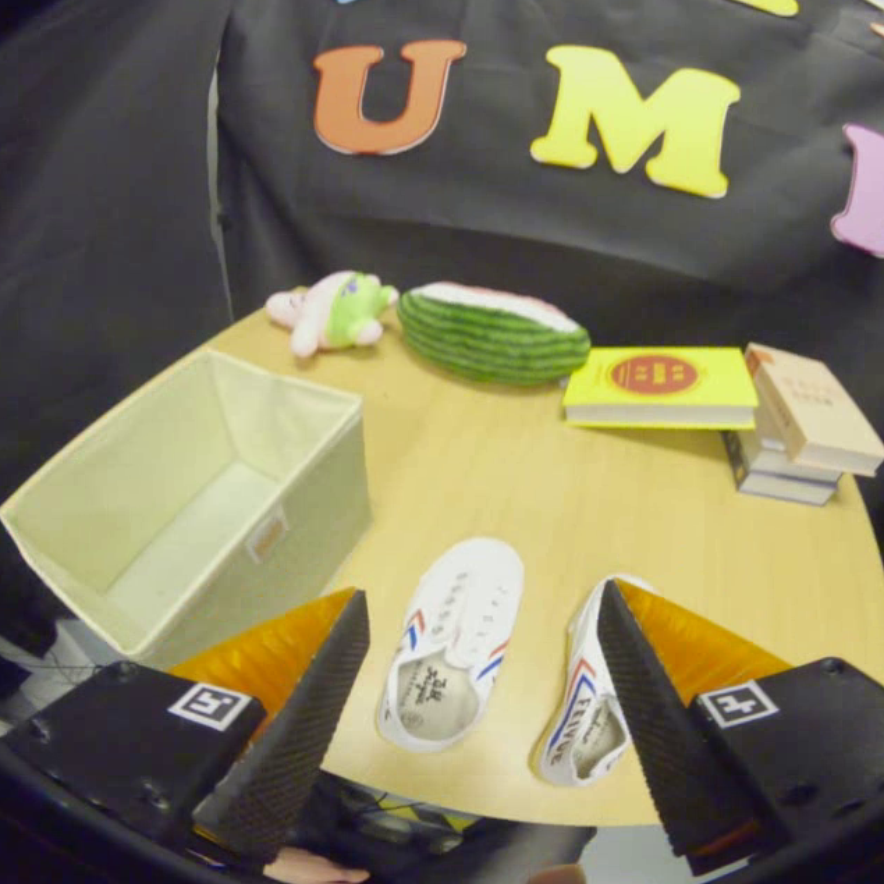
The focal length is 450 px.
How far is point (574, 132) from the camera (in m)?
0.593
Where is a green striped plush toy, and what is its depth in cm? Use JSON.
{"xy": [497, 336], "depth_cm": 60.5}
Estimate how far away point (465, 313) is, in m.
0.611
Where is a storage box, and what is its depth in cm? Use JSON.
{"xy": [188, 521], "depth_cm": 39.5}
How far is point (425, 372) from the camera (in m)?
0.725
